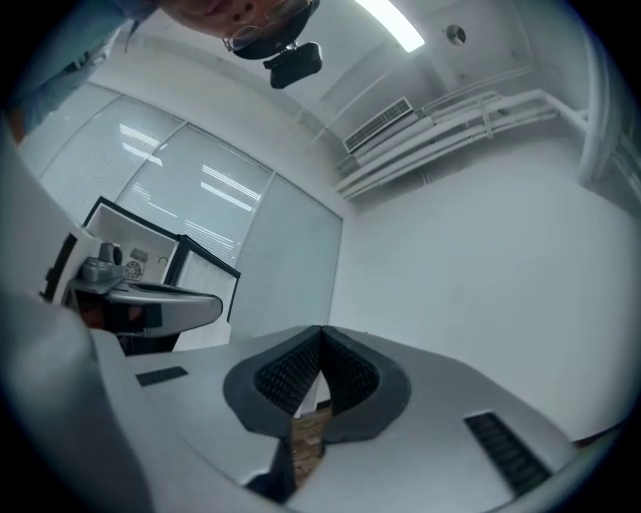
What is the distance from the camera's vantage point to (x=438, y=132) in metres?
0.989

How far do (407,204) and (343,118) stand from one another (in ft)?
4.891

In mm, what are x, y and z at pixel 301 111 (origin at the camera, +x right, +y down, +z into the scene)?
(-266, -2002, 1598)

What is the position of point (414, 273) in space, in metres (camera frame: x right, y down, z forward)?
(0.918, 0.174, 1.345)

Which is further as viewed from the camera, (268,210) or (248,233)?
(268,210)

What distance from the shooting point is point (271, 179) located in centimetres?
146.1

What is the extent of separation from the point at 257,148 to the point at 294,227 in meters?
1.011

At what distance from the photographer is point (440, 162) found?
4.672 feet

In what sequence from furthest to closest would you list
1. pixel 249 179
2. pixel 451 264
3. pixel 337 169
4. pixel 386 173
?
pixel 337 169 > pixel 386 173 > pixel 249 179 > pixel 451 264

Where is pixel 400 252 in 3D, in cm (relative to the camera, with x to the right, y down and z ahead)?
(86.9, -3.9, 153.9)

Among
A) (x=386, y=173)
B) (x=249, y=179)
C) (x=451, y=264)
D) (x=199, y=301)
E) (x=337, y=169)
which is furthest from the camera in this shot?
(x=337, y=169)

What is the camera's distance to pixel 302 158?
5.901ft

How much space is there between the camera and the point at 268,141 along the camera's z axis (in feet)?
4.915

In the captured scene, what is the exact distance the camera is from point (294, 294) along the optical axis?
1431mm

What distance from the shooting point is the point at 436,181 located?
4.640 feet

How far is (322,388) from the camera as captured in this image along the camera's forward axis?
54.76 inches

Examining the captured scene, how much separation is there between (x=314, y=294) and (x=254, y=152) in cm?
168.1

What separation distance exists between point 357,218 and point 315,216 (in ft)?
2.690

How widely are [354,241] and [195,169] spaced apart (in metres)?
2.027

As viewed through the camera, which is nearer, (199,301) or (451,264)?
(199,301)

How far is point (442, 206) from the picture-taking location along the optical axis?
50.83 inches

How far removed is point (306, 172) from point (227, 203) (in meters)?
1.108

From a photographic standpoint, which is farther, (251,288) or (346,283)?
(346,283)
